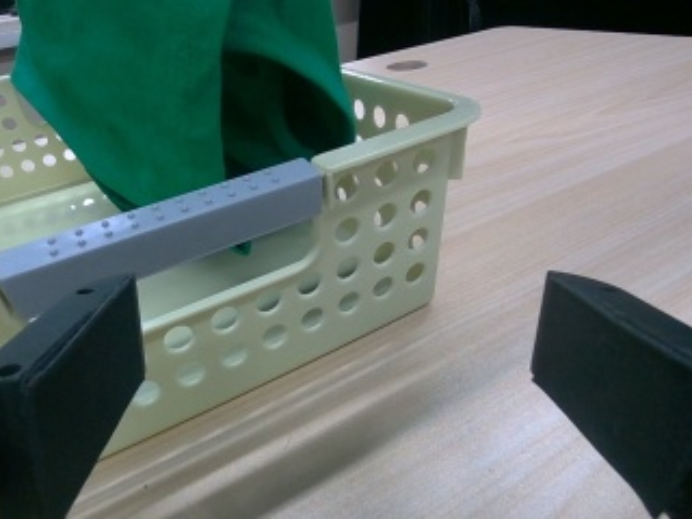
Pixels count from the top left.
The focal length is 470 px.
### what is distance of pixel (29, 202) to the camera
0.315 m

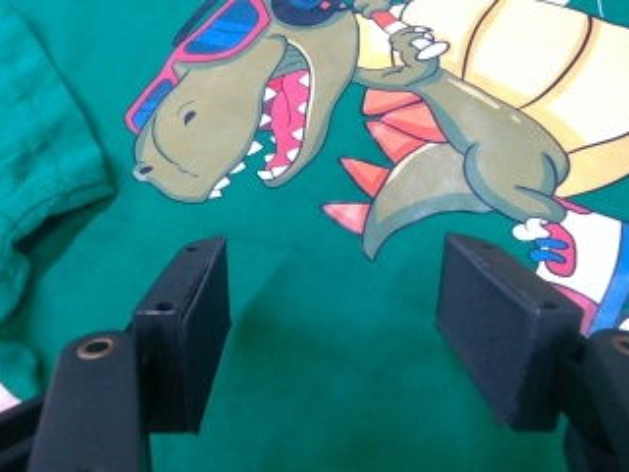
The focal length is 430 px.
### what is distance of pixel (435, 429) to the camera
0.084 m

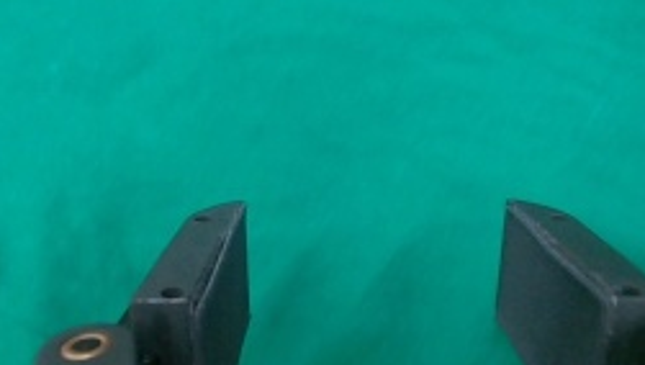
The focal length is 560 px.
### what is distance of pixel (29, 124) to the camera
0.153 m

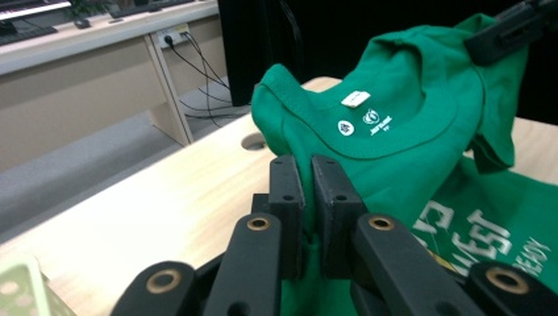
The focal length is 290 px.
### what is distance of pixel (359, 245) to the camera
0.069 m

